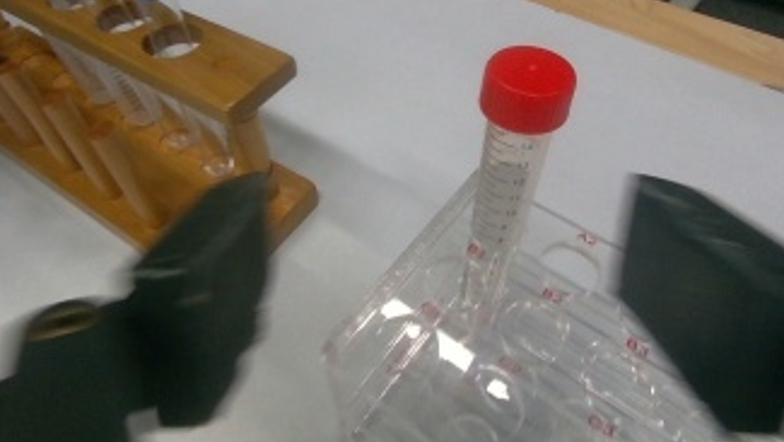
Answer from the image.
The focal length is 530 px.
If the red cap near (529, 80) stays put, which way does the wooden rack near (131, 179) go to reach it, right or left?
Right.
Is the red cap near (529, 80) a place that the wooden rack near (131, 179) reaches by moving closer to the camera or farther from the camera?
Closer.
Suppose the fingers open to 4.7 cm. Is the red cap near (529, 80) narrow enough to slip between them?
Yes.
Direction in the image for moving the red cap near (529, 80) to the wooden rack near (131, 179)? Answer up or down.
Down.
